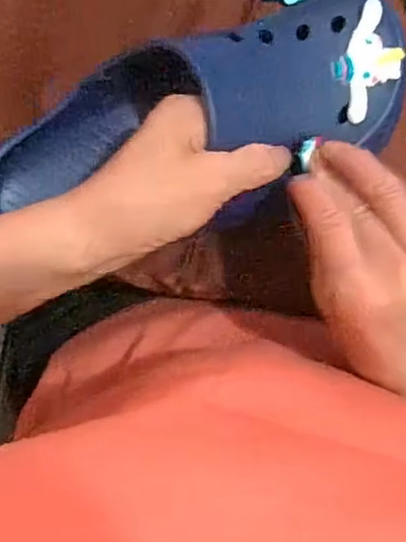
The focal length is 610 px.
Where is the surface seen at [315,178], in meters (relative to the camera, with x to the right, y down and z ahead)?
(0.057, -0.047, 0.311)

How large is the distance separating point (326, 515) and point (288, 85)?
0.215 metres

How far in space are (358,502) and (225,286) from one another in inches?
6.98

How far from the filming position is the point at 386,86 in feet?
1.131

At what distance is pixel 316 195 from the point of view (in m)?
0.298

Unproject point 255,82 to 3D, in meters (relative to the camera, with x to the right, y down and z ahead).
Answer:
(0.027, -0.097, 0.316)

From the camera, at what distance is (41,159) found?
342mm

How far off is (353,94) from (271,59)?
0.051 m

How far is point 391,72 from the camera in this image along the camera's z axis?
13.48 inches

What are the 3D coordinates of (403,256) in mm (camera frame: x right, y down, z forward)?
(91, -6, 277)

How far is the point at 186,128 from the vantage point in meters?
0.290

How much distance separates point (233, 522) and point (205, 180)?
0.487 ft

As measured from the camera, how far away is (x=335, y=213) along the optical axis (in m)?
0.289

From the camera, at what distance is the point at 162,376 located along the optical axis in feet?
1.058

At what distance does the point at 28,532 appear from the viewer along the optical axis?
0.208m

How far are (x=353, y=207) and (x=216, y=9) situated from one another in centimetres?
17.9

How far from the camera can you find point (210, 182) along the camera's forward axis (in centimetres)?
28.3

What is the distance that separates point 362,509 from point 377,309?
0.090 metres
